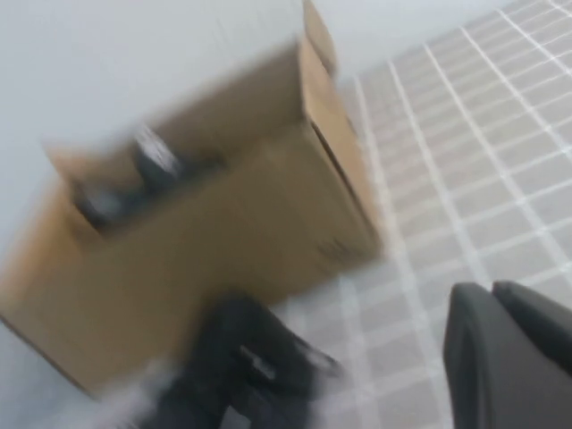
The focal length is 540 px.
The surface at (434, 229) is zero centimetres above the work surface.
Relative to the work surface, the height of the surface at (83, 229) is eight centimetres.
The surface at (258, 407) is three centimetres above the work surface.
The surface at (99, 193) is ten centimetres above the work surface.
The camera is twenty-seven centimetres above the work surface.
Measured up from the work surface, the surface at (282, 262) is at four centimetres.
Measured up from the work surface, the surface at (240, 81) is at thirteen centimetres.
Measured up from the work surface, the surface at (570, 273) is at zero centimetres.
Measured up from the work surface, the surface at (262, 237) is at seven centimetres.
